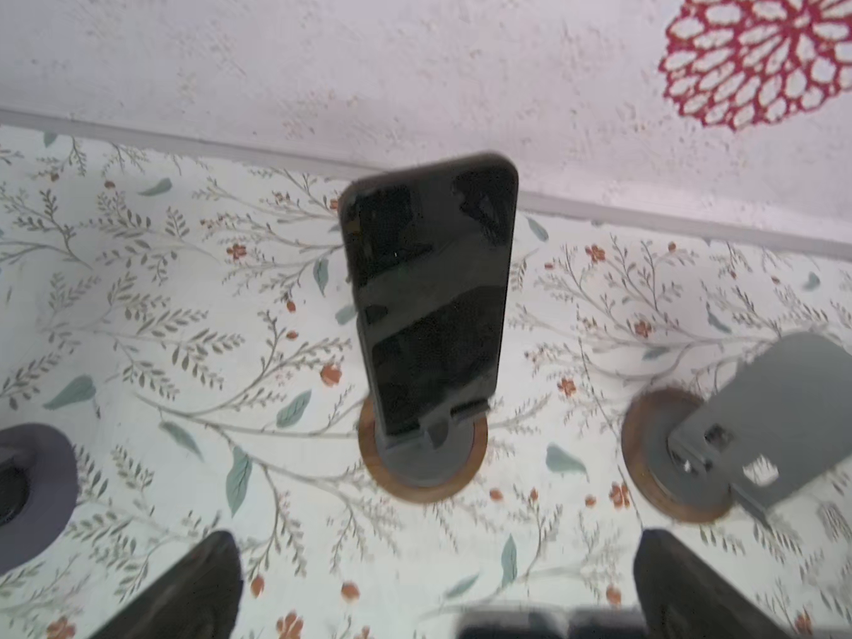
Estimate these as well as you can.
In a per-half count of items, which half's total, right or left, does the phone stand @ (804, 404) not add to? Left.
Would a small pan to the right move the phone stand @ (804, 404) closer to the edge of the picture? No.
